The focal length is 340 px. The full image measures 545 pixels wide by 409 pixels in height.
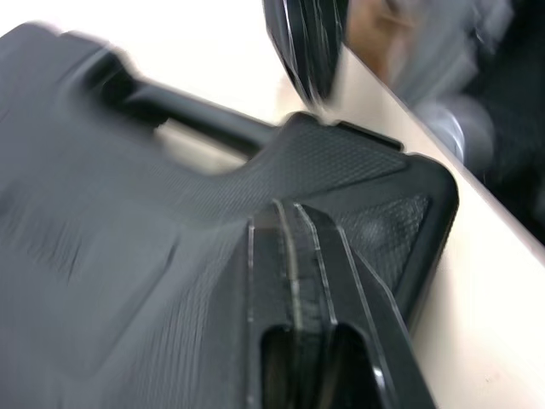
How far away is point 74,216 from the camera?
119mm

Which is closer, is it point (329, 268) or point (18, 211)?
point (329, 268)

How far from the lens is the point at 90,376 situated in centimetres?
9.8

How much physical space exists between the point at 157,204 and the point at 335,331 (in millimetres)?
83

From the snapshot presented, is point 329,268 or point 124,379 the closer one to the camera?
point 329,268

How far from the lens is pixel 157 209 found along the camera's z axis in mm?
116

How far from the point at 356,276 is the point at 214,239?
58 millimetres

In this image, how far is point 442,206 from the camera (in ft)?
0.355

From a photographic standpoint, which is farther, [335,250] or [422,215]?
[422,215]

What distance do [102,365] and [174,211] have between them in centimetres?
5.2

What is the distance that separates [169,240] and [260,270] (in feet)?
0.190

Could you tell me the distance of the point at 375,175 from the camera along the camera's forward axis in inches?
4.39

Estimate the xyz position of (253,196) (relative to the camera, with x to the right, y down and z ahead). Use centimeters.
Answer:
(-0.7, -0.2, 11.4)

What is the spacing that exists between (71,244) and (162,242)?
0.113 feet

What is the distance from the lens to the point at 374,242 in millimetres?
103

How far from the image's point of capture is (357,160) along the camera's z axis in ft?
0.381

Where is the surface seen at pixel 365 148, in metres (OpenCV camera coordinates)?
(0.033, -0.020, 0.120)

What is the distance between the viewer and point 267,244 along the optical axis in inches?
2.67

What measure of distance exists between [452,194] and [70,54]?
17.4 centimetres

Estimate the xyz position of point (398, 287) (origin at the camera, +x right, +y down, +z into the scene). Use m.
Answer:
(0.038, 0.025, 0.099)

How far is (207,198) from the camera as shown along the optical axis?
0.117m
